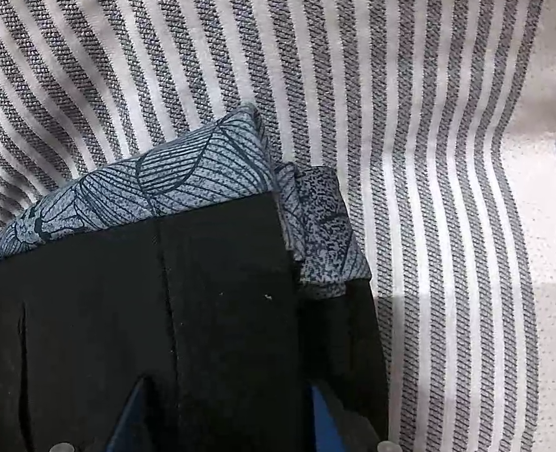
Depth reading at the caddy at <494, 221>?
can't see any caddy
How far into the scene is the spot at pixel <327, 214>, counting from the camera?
13.4 cm
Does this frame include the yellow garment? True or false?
false
